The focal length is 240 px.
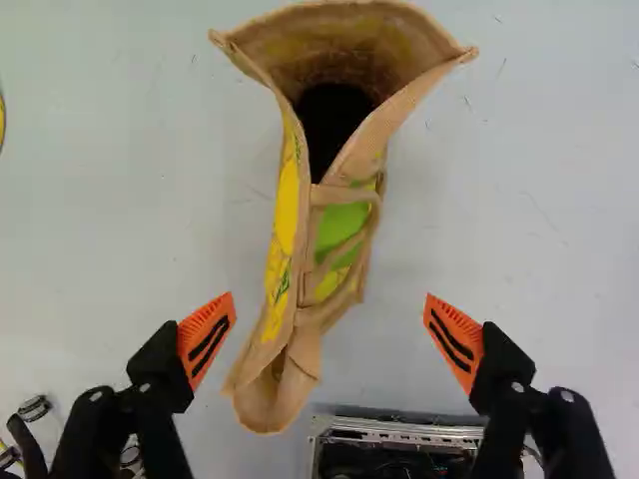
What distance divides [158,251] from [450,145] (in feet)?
2.372

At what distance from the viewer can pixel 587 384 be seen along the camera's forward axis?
600 mm

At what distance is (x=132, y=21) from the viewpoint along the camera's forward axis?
0.469m

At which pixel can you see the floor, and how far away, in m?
[121, 200], 0.564 m

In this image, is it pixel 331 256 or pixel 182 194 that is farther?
pixel 182 194

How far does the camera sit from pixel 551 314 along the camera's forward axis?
56.5 cm

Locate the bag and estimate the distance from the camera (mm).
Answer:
(344, 219), 409 mm

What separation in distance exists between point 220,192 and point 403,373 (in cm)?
64.7

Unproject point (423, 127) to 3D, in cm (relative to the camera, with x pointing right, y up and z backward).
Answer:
(19.7, 25.4, -48.6)

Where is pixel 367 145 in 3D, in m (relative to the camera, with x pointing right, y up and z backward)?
(0.038, 0.102, -0.229)

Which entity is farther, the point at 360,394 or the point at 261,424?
the point at 360,394

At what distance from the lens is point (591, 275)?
537 millimetres

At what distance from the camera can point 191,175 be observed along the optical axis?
0.541m

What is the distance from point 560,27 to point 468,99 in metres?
0.216

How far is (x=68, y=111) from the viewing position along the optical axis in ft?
1.709

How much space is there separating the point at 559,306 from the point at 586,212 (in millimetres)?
227

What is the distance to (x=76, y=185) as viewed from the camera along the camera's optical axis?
1.844 feet

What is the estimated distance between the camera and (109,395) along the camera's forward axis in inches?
4.04

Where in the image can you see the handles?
[344, 195]
